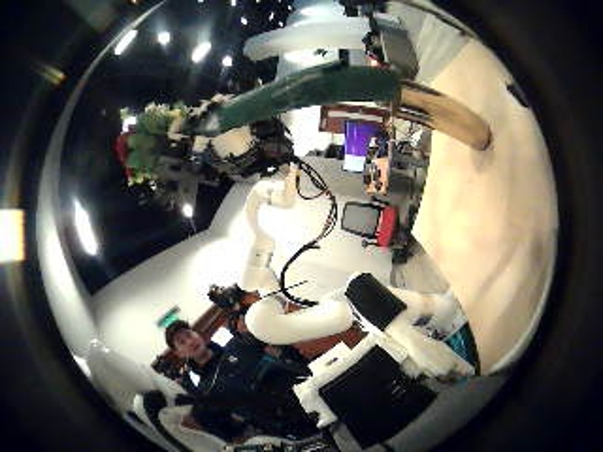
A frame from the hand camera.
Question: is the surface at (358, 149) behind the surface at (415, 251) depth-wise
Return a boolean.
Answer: true

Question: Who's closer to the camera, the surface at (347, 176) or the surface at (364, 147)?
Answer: the surface at (364, 147)

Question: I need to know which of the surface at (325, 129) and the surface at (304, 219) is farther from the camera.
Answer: the surface at (325, 129)

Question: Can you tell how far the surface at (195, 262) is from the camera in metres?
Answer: about 1.6 m

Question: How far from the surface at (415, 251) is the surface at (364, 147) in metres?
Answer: about 1.5 m

